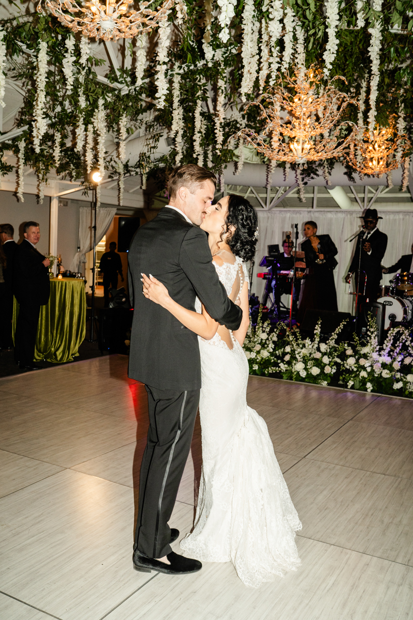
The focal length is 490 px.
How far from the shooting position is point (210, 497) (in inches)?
80.4

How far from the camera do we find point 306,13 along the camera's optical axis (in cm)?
328

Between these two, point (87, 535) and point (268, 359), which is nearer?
point (87, 535)

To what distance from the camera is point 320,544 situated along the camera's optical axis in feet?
7.15

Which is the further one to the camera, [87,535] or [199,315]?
[87,535]

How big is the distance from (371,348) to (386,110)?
2975mm

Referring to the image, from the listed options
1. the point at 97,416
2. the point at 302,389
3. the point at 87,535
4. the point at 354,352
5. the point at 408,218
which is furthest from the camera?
the point at 408,218

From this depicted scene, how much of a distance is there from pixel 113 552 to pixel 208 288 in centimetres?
124

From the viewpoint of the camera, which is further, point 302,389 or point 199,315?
point 302,389

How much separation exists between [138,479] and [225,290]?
159 centimetres

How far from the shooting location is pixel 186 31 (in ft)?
12.8

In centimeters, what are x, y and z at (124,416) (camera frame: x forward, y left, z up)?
(393, 65, -85)

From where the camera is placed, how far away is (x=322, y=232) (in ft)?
40.9

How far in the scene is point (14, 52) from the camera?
4.78 m

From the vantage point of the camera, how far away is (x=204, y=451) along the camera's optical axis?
6.86 ft

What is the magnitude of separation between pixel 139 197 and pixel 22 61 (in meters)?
8.90

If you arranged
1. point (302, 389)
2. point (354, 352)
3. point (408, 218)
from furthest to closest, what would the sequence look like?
point (408, 218) > point (354, 352) > point (302, 389)

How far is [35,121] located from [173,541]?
17.9 ft

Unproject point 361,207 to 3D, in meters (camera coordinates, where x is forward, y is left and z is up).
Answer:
(12.13, -3.83, 2.53)

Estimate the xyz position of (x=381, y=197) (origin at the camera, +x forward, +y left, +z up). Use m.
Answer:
(12.50, -4.46, 2.87)

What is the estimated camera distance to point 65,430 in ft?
11.7

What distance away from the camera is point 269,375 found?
5480 mm

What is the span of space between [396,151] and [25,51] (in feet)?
16.3
